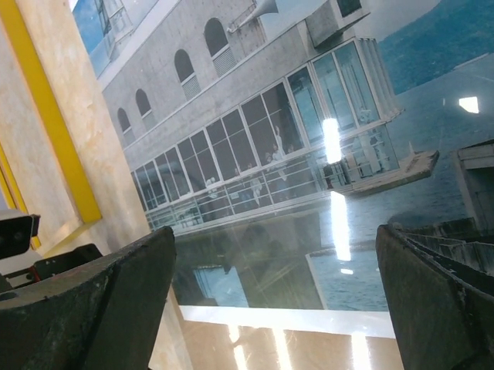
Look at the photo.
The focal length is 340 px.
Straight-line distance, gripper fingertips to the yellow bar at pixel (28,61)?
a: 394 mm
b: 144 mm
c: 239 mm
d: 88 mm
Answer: a
